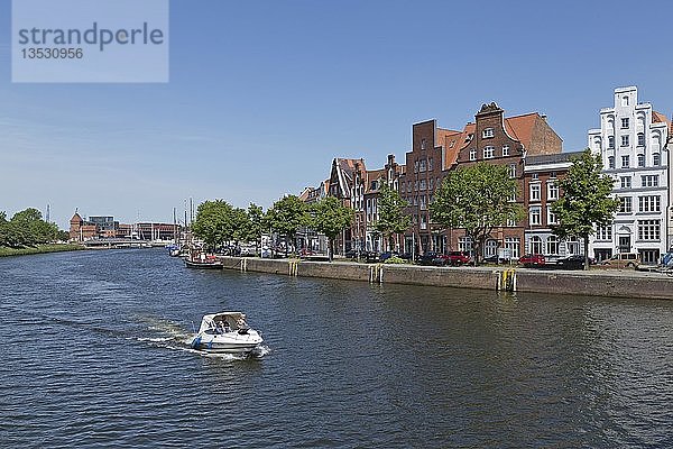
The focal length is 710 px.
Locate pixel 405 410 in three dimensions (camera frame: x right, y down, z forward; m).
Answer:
(2.72, 7.33, 27.84)

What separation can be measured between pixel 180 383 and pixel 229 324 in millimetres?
9035

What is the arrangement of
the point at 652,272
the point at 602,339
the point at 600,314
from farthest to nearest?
1. the point at 652,272
2. the point at 600,314
3. the point at 602,339

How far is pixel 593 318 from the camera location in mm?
51000

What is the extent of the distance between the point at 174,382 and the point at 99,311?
93.9 feet

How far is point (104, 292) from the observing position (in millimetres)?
77125

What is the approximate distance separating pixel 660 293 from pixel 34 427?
51487mm

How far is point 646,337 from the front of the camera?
42.8 m

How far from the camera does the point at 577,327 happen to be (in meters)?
47.0

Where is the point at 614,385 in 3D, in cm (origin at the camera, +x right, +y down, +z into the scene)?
(1239, 718, 3147)

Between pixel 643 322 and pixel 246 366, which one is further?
pixel 643 322

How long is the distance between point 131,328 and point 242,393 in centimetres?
2056

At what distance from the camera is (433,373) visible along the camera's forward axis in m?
34.1

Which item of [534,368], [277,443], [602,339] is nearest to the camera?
[277,443]

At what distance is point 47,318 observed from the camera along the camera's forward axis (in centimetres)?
5341

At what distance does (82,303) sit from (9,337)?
1991cm

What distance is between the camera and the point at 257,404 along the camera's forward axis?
28.9 m

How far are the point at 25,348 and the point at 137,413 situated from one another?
1683cm

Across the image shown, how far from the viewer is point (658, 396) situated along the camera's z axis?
96.7ft

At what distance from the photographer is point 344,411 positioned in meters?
27.7

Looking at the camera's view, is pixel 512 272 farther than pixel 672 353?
Yes

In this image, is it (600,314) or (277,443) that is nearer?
(277,443)

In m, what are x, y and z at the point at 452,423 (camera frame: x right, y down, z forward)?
(4.30, 7.38, 26.14)
